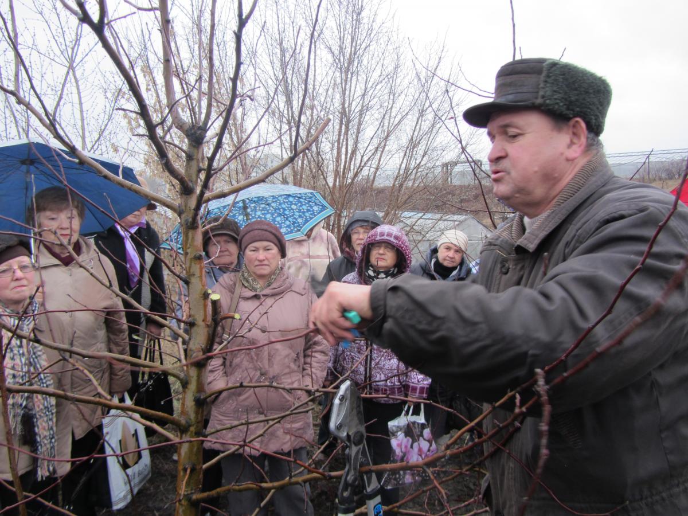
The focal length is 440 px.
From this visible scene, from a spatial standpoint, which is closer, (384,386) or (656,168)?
(384,386)

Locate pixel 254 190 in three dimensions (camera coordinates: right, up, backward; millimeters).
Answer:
(-849, 647, -4191)

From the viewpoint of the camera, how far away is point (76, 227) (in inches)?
98.5

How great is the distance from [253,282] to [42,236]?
4.02 ft

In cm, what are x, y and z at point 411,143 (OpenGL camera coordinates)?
(123, 208, -801)

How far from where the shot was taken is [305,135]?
715 cm

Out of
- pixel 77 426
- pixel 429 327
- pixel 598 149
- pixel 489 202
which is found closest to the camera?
pixel 429 327

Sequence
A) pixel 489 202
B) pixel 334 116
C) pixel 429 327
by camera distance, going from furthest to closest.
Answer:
1. pixel 489 202
2. pixel 334 116
3. pixel 429 327

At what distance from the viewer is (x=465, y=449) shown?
117 cm

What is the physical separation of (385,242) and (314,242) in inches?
55.0

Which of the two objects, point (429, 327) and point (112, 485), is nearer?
point (429, 327)

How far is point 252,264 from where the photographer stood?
9.02 ft

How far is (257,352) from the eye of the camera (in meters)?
2.56

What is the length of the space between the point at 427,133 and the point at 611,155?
13254mm

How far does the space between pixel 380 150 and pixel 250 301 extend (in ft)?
18.8

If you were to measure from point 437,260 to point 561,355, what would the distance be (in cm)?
332

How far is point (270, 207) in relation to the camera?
407 centimetres

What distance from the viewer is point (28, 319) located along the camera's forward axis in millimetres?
2205

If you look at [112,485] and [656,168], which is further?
[656,168]

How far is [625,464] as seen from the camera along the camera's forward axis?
1024mm

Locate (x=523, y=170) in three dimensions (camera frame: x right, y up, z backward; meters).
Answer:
(0.51, 0.25, -1.26)

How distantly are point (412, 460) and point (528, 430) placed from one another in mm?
1882

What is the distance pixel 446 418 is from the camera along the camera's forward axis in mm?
3311
